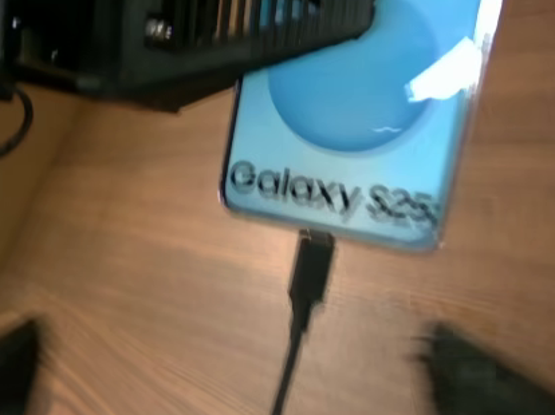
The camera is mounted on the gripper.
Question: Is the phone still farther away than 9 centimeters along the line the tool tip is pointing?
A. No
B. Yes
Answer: A. No

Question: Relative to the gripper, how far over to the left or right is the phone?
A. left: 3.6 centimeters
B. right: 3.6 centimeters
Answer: B. right: 3.6 centimeters

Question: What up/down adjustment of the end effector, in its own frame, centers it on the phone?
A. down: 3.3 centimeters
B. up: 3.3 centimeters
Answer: B. up: 3.3 centimeters

